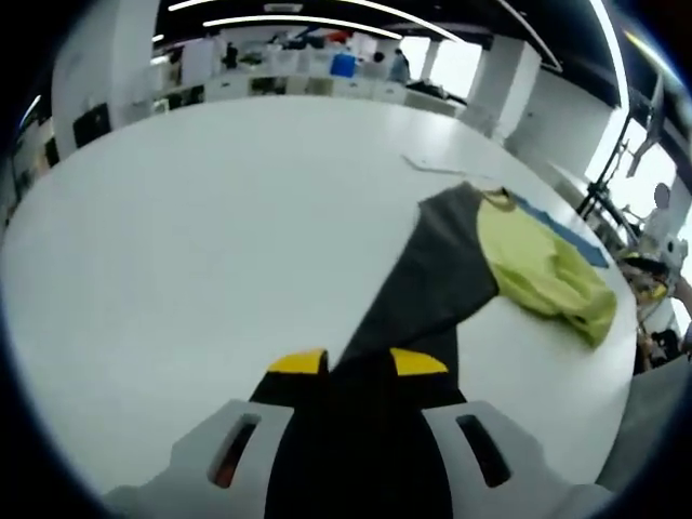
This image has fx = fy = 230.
Estimate depth: the spot at (425, 408). Round it. Approximately 6 centimeters.
Estimate depth: the spot at (297, 116). Round it. Approximately 46 centimeters.
Estimate depth: the spot at (275, 111). Round it. Approximately 48 centimeters.
Estimate depth: the spot at (254, 344). Round it. Approximately 13 centimeters.
